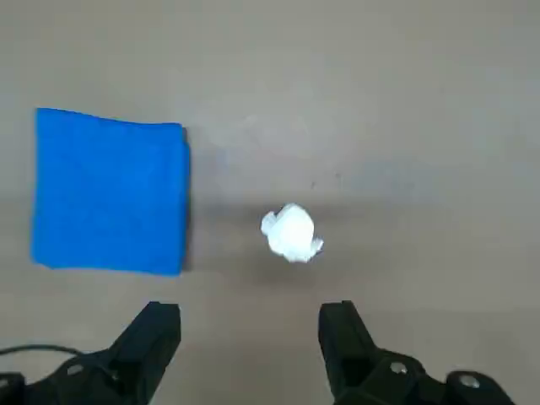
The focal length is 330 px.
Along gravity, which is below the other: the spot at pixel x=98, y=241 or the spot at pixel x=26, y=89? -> The spot at pixel x=26, y=89.
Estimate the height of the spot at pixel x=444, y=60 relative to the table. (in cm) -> 0.0 centimetres.
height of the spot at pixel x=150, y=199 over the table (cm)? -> 3.2 centimetres.
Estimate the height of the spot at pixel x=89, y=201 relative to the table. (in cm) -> 3.5 centimetres.
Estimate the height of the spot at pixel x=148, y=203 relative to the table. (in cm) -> 3.3 centimetres.
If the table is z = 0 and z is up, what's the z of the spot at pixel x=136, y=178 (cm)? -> 3.1 centimetres.
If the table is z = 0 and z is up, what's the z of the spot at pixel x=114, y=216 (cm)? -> 3.5 centimetres.
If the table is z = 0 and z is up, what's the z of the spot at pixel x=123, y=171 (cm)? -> 3.1 centimetres.
